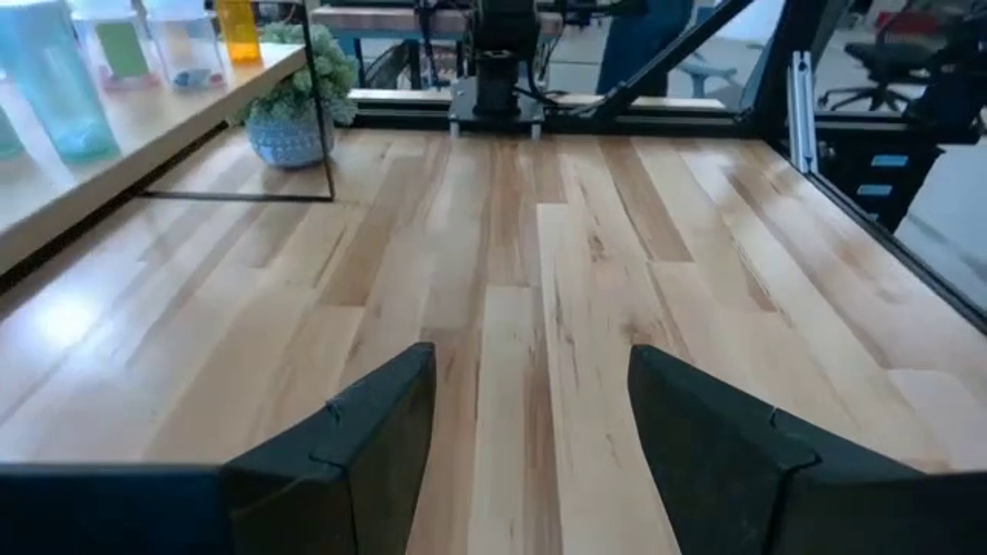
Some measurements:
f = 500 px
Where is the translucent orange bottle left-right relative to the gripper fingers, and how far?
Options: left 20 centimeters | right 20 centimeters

left 20 centimeters

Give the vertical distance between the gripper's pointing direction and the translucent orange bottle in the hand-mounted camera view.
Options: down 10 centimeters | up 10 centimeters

up 10 centimeters

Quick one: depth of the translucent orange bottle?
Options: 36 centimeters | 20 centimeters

36 centimeters

